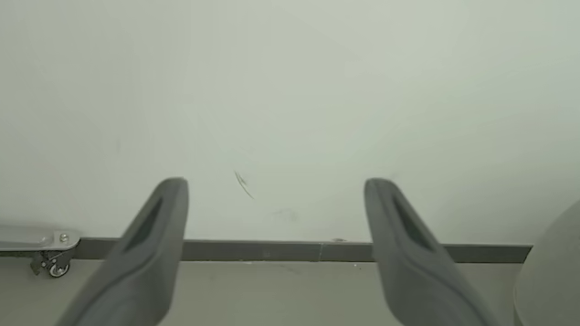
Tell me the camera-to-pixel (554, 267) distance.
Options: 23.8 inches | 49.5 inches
23.8 inches
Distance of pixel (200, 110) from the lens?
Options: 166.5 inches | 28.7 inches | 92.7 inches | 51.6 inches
28.7 inches
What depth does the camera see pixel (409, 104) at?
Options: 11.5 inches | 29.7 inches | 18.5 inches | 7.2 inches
29.7 inches
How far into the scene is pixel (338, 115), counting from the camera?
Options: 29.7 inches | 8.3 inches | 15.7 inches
29.7 inches
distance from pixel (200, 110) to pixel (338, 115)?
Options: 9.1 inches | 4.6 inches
9.1 inches
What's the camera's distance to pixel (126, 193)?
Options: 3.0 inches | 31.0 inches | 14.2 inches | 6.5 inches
31.0 inches
